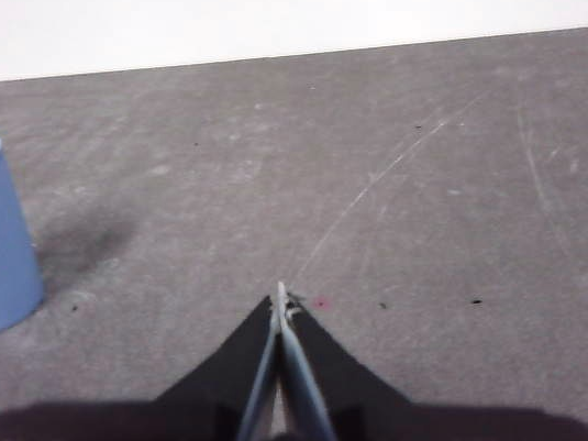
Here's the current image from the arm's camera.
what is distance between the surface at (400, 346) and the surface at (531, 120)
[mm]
roughly 299 mm
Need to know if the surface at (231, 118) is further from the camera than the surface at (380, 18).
no
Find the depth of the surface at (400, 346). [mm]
roughly 267 mm
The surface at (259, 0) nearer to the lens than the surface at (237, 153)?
no
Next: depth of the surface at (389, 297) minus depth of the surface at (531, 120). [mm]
roughly -165 mm
